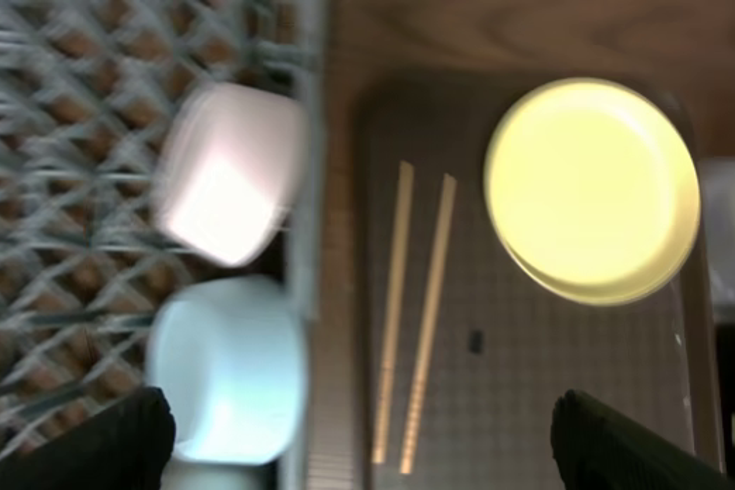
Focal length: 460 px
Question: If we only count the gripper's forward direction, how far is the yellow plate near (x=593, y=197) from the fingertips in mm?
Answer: roughly 298 mm

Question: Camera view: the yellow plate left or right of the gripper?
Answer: right

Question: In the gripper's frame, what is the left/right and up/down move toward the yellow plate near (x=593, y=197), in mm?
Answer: right by 201 mm, then down by 55 mm

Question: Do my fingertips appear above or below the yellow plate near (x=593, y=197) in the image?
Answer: below

